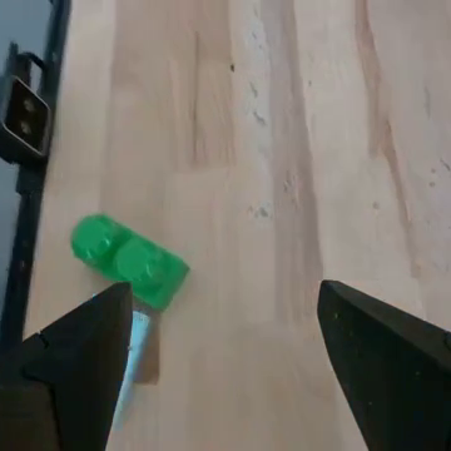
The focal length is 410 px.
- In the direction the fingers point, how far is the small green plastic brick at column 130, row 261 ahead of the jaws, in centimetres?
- About 10.0 centimetres
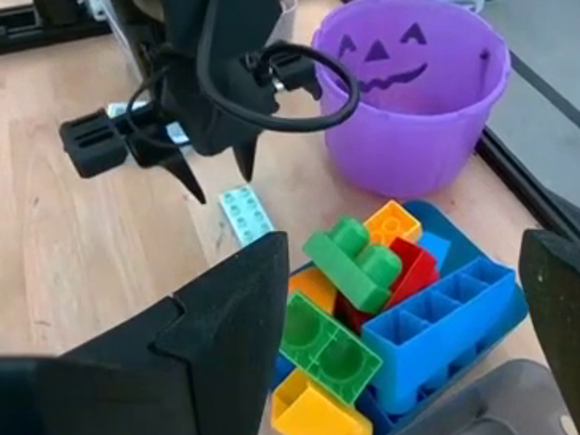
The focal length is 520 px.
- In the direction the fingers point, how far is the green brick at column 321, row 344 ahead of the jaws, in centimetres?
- About 14.2 centimetres
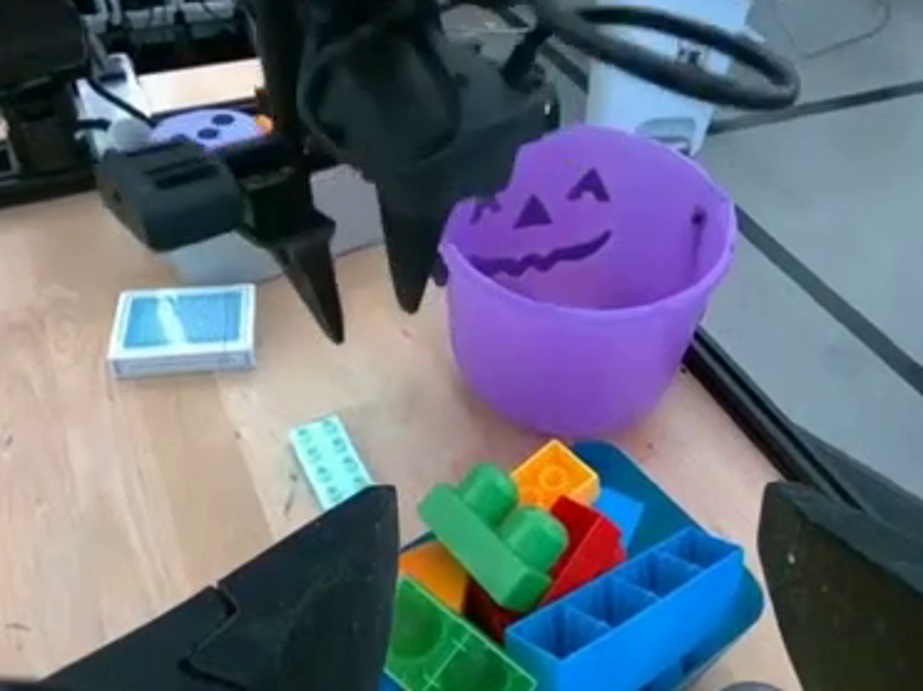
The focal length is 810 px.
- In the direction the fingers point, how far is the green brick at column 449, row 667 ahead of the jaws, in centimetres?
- About 14.6 centimetres
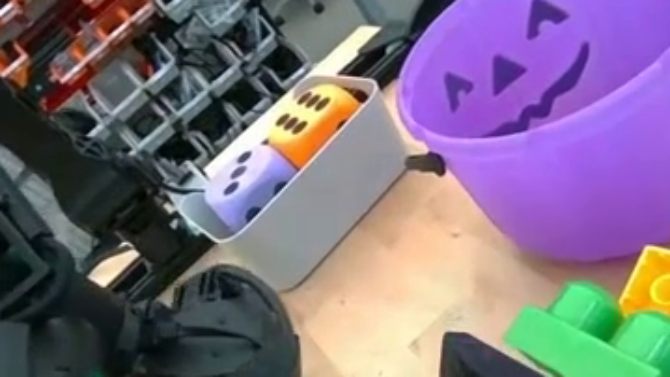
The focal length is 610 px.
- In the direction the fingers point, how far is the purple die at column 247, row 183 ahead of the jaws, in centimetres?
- About 42.3 centimetres
